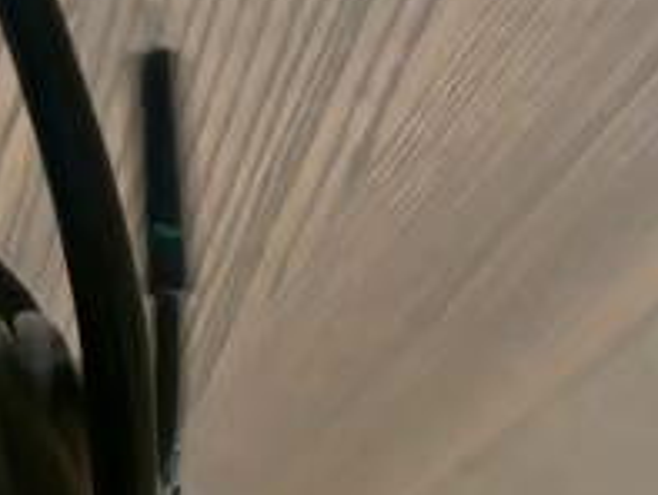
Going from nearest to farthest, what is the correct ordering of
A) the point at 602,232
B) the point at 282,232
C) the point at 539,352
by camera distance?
the point at 282,232
the point at 602,232
the point at 539,352

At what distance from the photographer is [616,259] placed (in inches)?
20.43

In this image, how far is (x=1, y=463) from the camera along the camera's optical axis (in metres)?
0.078

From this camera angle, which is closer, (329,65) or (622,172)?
(329,65)

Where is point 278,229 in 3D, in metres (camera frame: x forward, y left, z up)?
(0.378, 0.018, 0.006)

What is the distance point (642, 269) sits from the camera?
21.40 inches

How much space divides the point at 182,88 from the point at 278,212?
8.7 centimetres

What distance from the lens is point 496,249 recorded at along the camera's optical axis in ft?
1.510

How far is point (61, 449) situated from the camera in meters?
0.081

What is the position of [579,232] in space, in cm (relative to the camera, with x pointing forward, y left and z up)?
(47.7, -9.8, 0.7)

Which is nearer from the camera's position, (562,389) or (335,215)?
(335,215)

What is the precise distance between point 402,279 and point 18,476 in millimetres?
378

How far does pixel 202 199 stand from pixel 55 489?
0.267 metres

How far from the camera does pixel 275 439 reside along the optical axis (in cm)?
56.6

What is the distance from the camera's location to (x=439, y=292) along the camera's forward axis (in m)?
0.479

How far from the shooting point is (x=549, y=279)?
1.674 ft

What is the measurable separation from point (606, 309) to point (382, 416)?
122mm

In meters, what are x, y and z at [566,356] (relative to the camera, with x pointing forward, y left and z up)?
(0.611, -0.118, -0.055)

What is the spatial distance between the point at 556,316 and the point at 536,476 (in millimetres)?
176

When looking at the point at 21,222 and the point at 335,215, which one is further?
the point at 335,215

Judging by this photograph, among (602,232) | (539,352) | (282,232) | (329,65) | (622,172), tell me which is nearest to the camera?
(329,65)

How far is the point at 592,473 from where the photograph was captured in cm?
66.1

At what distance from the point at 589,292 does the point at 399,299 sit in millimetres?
119
